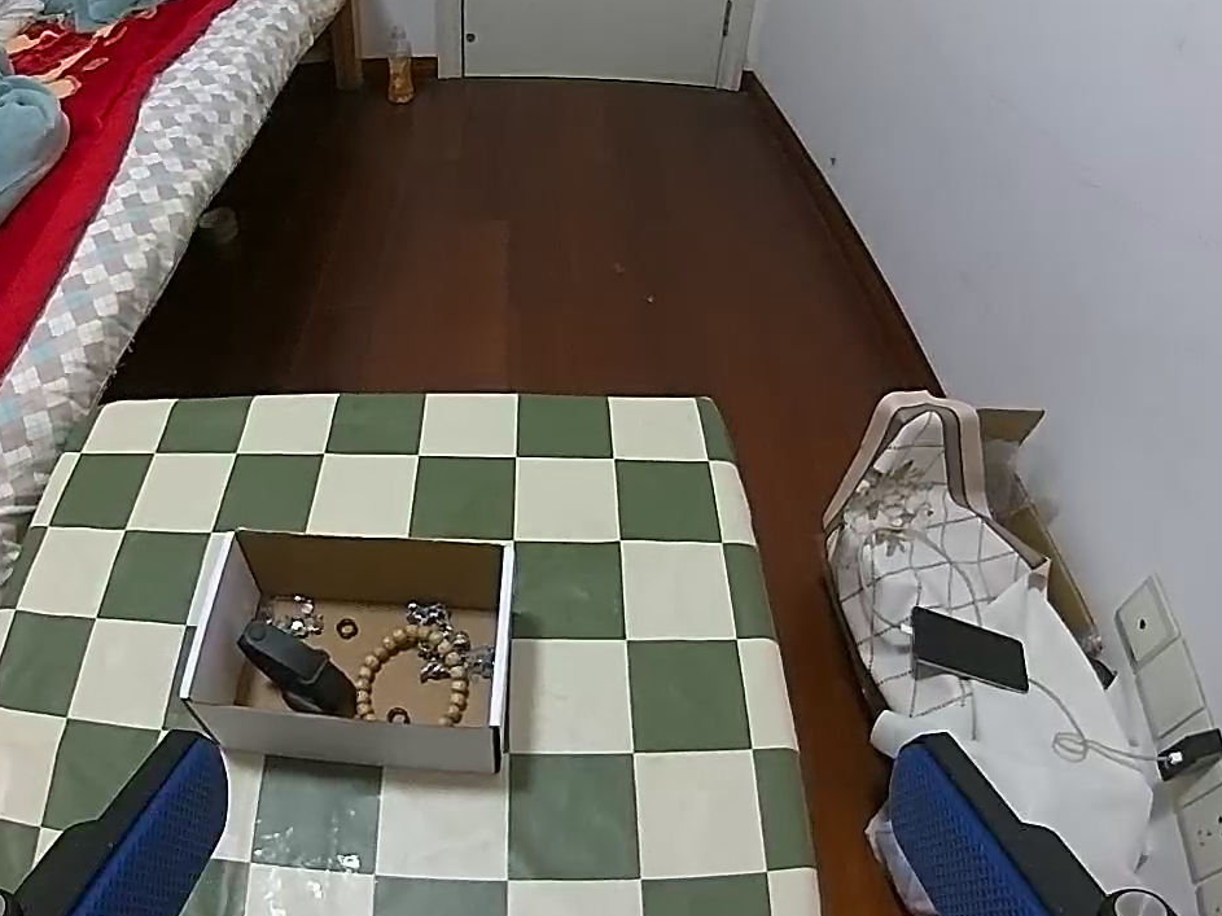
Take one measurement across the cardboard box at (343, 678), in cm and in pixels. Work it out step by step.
Actual size ≈ 13.6 cm
Endpoints: (339, 762), (352, 536)
Size in the image = sqrt((352 - 339)^2 + (762 - 536)^2) = 226 px
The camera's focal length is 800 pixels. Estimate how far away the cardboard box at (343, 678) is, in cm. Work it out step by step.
Depth = focal length * actual size / size in the image = 800 * 13.6 / 226 = 48.1 cm
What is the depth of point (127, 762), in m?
0.433
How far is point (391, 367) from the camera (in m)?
1.316
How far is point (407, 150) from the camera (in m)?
1.835
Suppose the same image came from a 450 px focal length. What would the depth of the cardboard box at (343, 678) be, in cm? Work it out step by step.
Depth = focal length * actual size / size in the image = 450 * 13.6 / 226 = 27.1 cm
